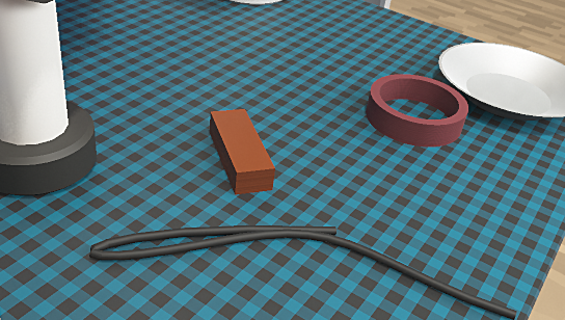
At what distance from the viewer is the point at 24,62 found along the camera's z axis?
0.417 m

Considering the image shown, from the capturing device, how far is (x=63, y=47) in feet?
2.139

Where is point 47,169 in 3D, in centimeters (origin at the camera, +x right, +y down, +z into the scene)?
(-16.8, 0.7, 45.0)

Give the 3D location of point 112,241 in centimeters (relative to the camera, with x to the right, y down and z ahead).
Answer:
(-11.5, 5.5, 42.5)

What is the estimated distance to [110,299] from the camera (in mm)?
393

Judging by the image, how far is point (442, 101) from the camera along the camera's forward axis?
624mm

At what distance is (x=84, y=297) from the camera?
0.392 m

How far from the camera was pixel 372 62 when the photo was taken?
701 mm

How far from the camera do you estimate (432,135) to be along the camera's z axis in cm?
56.7

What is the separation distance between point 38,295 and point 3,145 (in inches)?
4.80

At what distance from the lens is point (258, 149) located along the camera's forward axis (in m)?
0.504
